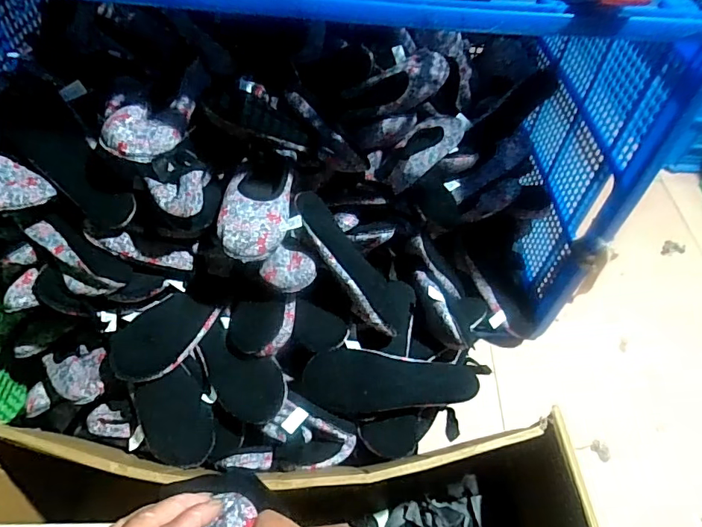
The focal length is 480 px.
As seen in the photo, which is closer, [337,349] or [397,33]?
[337,349]

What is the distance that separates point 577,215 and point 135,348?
0.786 m

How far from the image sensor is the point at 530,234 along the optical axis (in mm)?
1034

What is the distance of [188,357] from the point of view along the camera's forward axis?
72.3cm

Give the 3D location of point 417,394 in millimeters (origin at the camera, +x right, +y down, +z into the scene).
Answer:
(96, 190, 694)

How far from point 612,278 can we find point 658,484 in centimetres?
50.4

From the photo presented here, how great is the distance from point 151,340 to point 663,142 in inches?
30.86

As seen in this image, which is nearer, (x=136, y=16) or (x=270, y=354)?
(x=270, y=354)

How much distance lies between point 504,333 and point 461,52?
0.579 metres

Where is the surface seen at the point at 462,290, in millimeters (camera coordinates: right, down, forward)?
(225, 55, 969)

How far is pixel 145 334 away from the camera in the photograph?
700 mm

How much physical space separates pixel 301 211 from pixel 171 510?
476 mm

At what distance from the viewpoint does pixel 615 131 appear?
78.0 cm

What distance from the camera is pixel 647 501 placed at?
884 millimetres

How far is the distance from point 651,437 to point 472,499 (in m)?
0.449

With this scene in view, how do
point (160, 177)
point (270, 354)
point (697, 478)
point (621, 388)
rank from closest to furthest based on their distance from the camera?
point (160, 177) < point (270, 354) < point (697, 478) < point (621, 388)

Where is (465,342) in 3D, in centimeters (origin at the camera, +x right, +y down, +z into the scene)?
(18.7, 12.8, 77.8)

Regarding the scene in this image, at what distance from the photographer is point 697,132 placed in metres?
1.450

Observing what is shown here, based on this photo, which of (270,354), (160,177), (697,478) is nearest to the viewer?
(160,177)

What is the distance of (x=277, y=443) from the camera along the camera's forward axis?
0.678m

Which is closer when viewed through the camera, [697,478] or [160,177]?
[160,177]

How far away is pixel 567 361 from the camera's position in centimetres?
102.6

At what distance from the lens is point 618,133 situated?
0.770 meters
